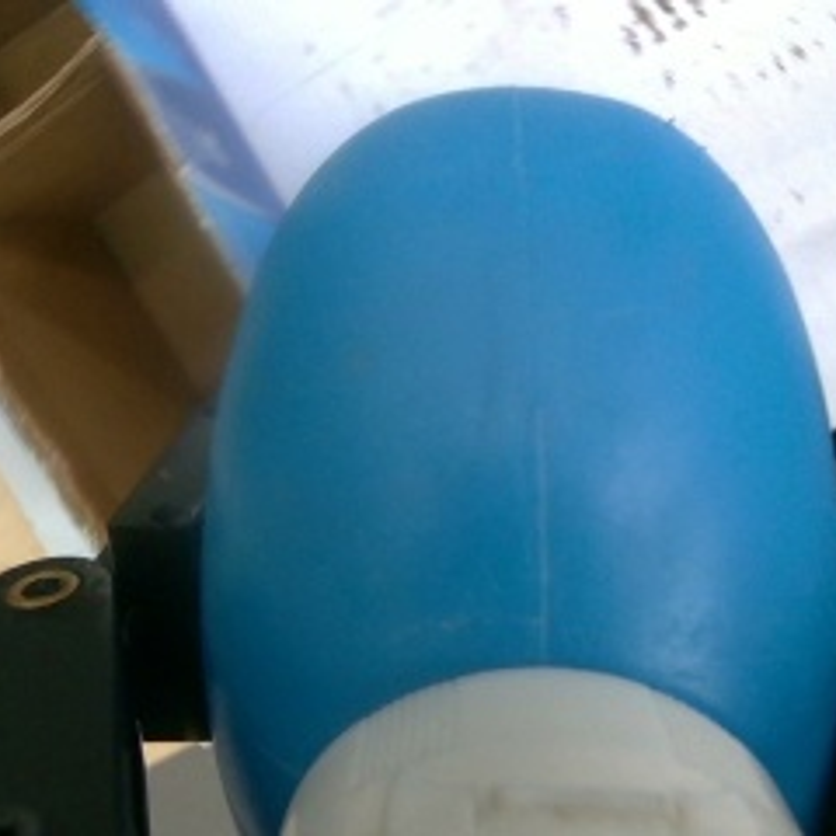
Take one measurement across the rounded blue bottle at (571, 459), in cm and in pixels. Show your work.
Real span ≈ 6.1 cm
Opposite edges: (214, 466), (831, 454)
Span in the image = √((831 − 214)² + (466 − 454)²) = 617 px
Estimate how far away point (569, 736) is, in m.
0.054
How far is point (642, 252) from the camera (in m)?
0.072
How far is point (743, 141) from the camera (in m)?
0.379
